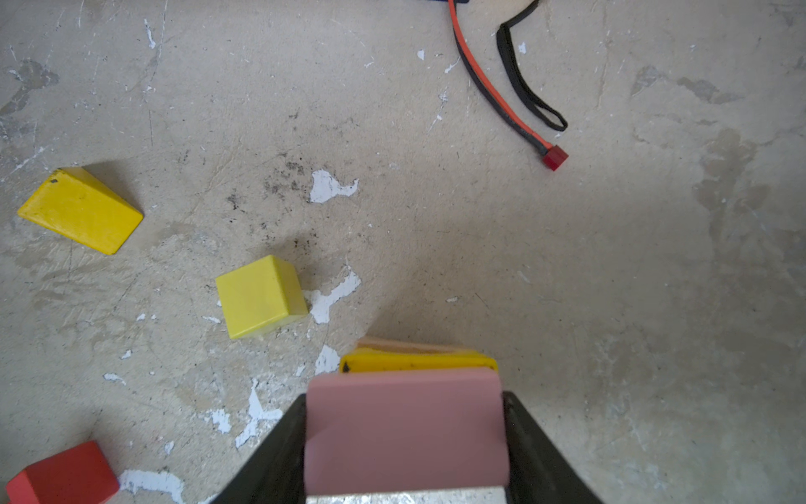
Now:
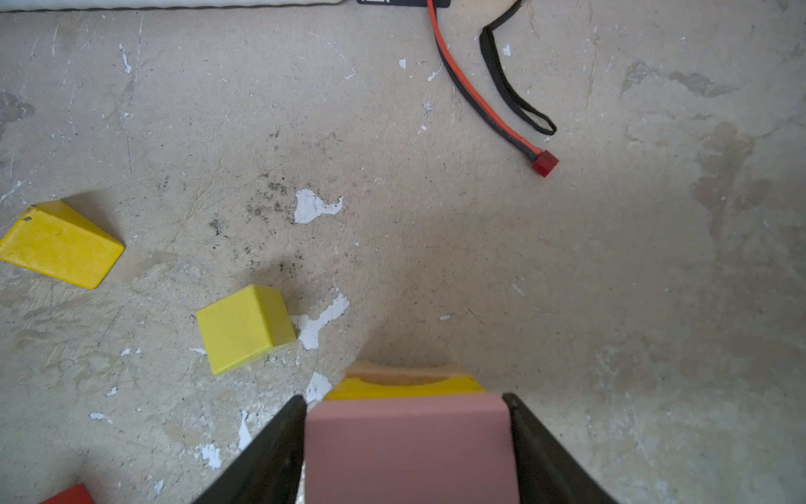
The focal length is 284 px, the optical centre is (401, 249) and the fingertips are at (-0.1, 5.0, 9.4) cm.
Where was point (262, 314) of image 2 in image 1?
[280, 283]
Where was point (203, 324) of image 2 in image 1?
[221, 290]
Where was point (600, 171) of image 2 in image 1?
[607, 169]
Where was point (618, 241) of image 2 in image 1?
[621, 236]
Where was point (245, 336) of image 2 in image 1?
[262, 302]
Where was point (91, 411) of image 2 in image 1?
[106, 372]
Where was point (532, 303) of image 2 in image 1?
[537, 290]
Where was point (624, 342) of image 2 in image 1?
[623, 332]
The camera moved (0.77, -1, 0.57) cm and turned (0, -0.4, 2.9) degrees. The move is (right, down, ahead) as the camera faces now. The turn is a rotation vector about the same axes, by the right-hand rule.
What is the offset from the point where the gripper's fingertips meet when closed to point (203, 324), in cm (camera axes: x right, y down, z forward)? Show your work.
Same point in image 1: (221, 290)
Lens distortion: small
Without the rotation = (221, 290) rotated by (0, 0.4, -2.9) degrees = (226, 299)
Shift in y = 299 - 324 = -25 px
Pixels from centre = 299 - 249 = 50 px
Depth = (focal length * move down - pixels from centre * move ahead) / shift = (284 * (-1) - 50 * 0.57) / (-25) = (-284 - 28.5) / (-25) = -312.5 / (-25) = 12.5 cm
Right of the camera ~ -8.7 cm
Down from the camera ~ 3.1 cm
From the fingertips = (right, down, depth) - fingertips = (-8.7, 3.1, 12.5) - (-0.1, 5.0, 9.4) = (-8.6, -1.9, 3.1) cm
Between the fingers? no
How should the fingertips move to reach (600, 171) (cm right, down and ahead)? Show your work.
Same point in image 1: (607, 169)
Lens distortion: small
Without the rotation = (607, 169) rotated by (0, 0.4, -2.9) degrees = (606, 158)
Shift in y = 158 - 171 = -13 px
Pixels from centre = 158 - 249 = -91 px
Depth = (focal length * move down - pixels from centre * move ahead) / shift = (284 * (-1) - (-91) * 0.57) / (-13) = (-284 - (-51.87)) / (-13) = -232.13 / (-13) = 17.9 cm
Right of the camera ~ 12.6 cm
Down from the camera ~ -4.6 cm
From the fingertips = (right, down, depth) - fingertips = (12.6, -4.6, 17.9) - (-0.1, 5.0, 9.4) = (12.7, -9.6, 8.5) cm
Between the fingers? no
